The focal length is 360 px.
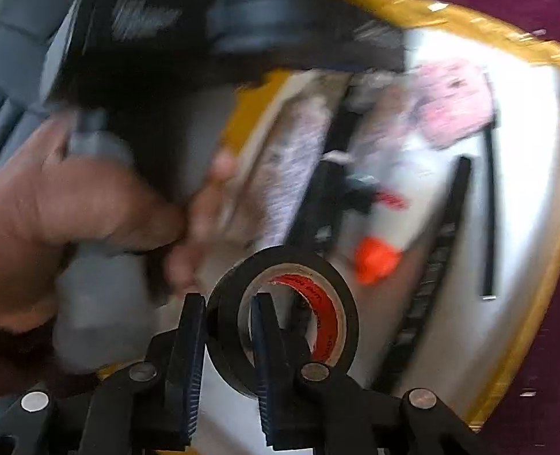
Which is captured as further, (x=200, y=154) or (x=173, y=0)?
(x=200, y=154)

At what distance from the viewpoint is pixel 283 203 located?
20.4 cm

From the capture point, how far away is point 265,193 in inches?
8.27

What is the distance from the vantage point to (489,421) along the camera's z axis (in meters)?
0.137

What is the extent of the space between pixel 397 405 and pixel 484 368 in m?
0.095

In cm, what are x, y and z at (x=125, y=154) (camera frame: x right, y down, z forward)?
(-4.5, -2.2, 9.6)

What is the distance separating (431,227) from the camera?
0.163 meters

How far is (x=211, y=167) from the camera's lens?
117mm

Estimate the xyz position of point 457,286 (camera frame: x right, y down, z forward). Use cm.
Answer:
(8.9, 2.9, 16.0)

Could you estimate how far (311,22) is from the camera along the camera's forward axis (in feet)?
0.247

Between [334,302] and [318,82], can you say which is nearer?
[334,302]

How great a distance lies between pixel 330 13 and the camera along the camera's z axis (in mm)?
79

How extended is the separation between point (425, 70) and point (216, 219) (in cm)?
15.1

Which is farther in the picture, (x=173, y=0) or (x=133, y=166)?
(x=133, y=166)

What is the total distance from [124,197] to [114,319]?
4.5 cm

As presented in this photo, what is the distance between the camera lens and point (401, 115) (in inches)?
7.45

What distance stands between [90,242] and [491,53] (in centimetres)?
23.1

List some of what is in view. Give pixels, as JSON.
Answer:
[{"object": "black tape roll", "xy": [284, 313]}]
